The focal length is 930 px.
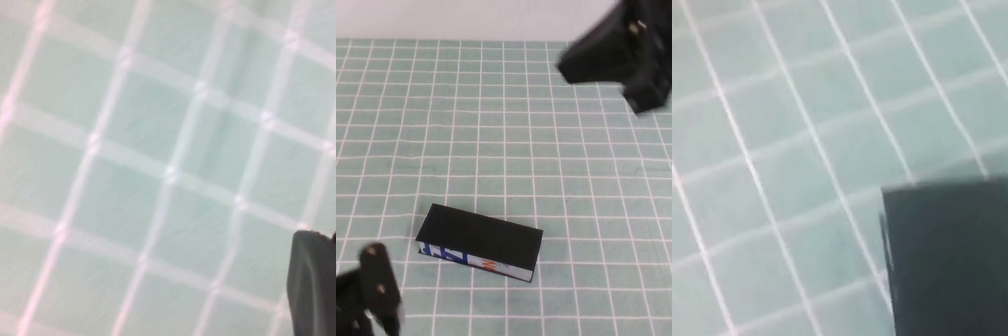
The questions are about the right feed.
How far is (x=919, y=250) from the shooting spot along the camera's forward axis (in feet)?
1.529

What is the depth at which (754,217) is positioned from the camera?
526mm

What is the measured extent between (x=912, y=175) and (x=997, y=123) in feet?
0.214

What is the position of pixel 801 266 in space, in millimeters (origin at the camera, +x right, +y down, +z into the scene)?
(-21, 54, 513)

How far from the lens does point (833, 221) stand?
1.723ft

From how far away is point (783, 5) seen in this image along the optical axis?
594mm

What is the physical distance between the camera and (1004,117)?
560 mm

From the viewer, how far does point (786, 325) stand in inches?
19.59

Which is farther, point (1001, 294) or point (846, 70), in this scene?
point (846, 70)

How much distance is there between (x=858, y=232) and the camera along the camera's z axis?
0.524 m

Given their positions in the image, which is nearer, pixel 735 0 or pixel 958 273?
pixel 958 273

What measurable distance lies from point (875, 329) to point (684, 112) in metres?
0.171

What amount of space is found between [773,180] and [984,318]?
0.154 m

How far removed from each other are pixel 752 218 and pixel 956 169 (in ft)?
0.397

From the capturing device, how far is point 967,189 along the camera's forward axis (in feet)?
1.579

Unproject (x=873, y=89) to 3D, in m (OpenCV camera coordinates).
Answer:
(0.021, -0.048, 0.567)

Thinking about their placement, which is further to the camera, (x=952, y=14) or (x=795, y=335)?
(x=952, y=14)

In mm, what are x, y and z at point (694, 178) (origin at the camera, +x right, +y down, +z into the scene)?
(-82, 6, 535)

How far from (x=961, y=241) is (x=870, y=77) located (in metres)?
0.145

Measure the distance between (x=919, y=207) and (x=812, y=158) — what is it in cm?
9.3

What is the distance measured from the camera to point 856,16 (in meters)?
0.591
